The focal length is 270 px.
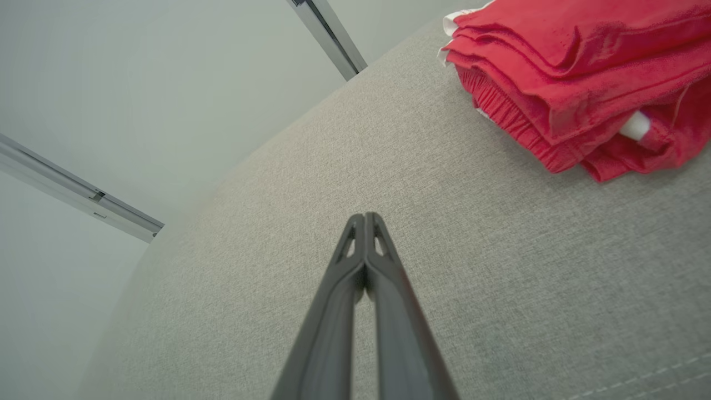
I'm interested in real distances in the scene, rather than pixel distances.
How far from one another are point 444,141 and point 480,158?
0.122 ft

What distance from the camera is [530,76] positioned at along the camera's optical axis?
0.443 ft

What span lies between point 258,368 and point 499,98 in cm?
26.4

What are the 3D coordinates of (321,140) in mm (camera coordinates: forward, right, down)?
(353, -40, -75)

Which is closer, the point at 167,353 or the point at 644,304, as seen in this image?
the point at 644,304

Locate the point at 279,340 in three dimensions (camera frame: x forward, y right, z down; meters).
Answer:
(0.223, -0.061, 0.117)

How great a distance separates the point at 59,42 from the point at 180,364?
94.1 centimetres

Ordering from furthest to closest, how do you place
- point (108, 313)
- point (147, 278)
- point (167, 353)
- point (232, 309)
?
point (108, 313) > point (147, 278) > point (167, 353) > point (232, 309)

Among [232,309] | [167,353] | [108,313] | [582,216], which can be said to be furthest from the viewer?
[108,313]

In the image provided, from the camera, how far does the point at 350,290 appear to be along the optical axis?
7.2 cm

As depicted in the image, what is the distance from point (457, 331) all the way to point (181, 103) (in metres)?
0.962

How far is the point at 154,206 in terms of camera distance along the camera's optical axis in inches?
42.74

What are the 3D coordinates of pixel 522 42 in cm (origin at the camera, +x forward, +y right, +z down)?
(14.4, 9.1, -8.4)

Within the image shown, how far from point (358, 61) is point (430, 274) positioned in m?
0.752

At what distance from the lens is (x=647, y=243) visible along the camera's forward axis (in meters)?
0.127

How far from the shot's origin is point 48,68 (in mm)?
722

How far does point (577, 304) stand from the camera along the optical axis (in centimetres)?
13.4

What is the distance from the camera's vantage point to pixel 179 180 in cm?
101.5

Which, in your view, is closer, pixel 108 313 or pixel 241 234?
pixel 241 234

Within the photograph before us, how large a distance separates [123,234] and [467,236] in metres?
1.193

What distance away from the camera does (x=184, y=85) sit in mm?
792

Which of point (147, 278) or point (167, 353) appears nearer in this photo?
point (167, 353)

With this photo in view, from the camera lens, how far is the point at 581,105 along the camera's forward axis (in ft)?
0.395
